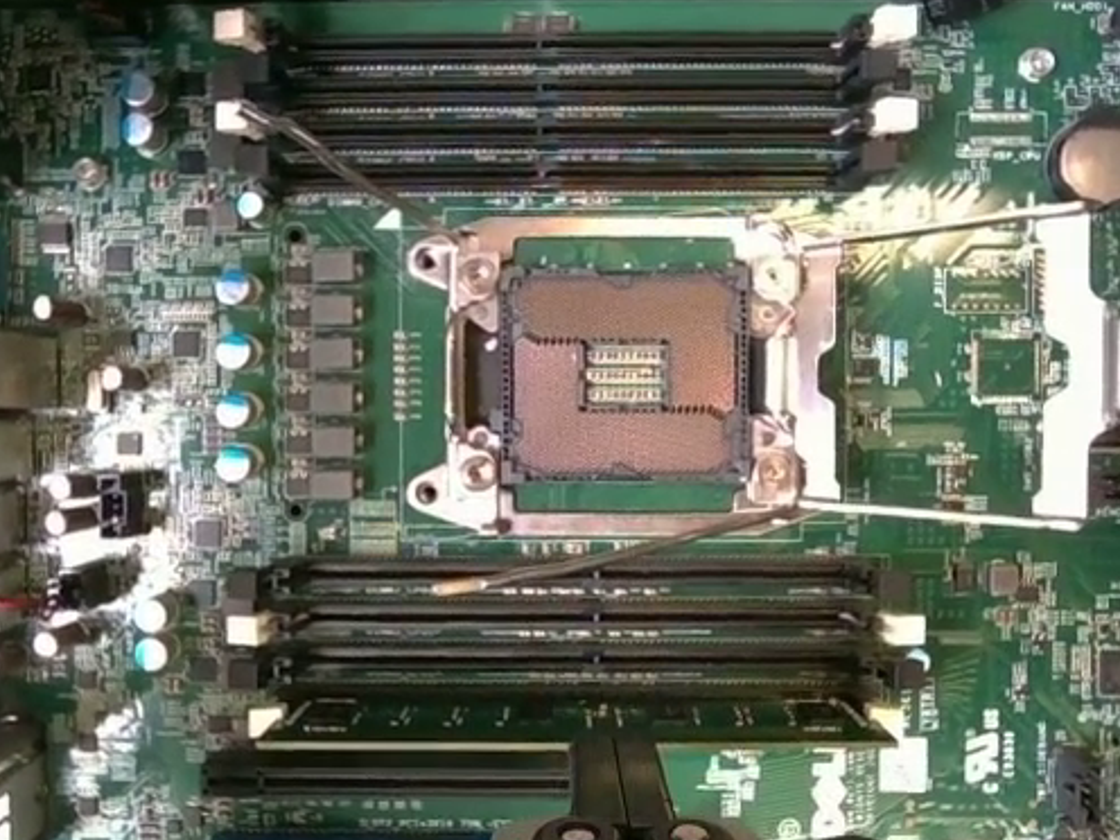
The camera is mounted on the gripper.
**Question:** How far should the jaws open to grab the open processor socket at 606,373, in cm?
**Answer:** 8.5

